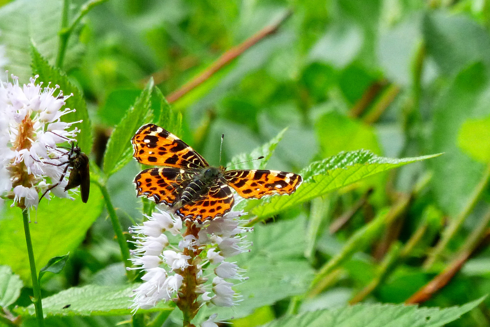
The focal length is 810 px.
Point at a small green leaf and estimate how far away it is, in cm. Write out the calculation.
Position in the image: (329, 179)
Opposite edges: (245, 210), (438, 154)
Size in pixels = √((438 − 245)² + (210 − 154)²) = 201 px
True size ≈ 4.1 cm
Distance = focal length × true size / size in pixels = 810 × 4.1 / 201 = 16.5 cm
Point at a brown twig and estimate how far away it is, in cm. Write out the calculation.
Position in the image: (226, 59)
Opposite edges: (168, 101), (291, 12)
Size in pixels = √((291 − 168)² + (101 − 12)²) = 152 px
True size ≈ 5.6 cm
Distance = focal length × true size / size in pixels = 810 × 5.6 / 152 = 29.8 cm
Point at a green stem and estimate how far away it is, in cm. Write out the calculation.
Position in the image: (117, 230)
Opposite edges: (99, 182), (132, 278)
Size in pixels = √((132 − 99)² + (278 − 182)²) = 102 px
True size ≈ 2.1 cm
Distance = focal length × true size / size in pixels = 810 × 2.1 / 102 = 16.7 cm
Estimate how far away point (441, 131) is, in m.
0.275
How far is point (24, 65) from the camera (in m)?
0.211
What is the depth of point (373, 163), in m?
0.158
